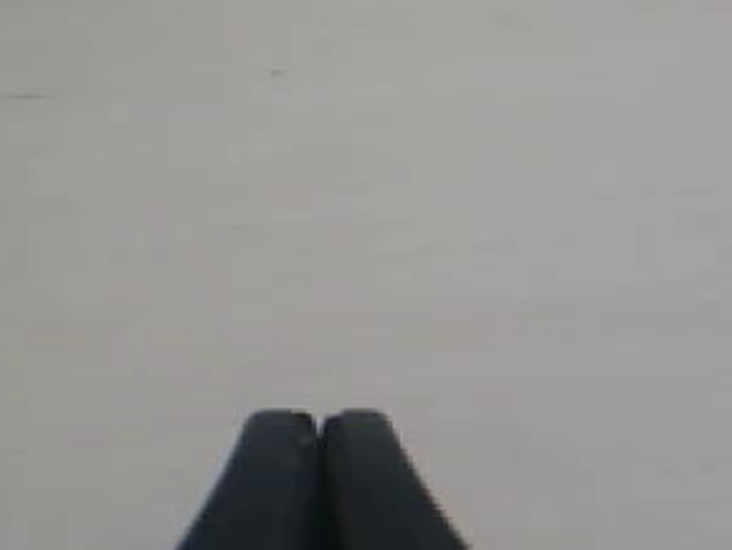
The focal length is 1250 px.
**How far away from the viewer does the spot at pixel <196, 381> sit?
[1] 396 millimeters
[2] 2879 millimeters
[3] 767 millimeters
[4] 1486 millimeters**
[1] 396 millimeters

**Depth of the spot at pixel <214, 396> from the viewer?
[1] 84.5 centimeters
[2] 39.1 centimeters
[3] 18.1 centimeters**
[2] 39.1 centimeters

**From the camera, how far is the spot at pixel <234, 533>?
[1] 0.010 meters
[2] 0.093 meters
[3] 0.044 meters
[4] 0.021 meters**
[2] 0.093 meters

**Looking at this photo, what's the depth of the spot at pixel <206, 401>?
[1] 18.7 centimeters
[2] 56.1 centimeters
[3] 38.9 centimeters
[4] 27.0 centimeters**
[3] 38.9 centimeters

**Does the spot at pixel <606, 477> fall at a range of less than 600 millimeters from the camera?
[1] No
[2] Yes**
[2] Yes

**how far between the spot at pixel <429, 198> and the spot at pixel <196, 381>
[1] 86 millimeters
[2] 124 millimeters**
[2] 124 millimeters

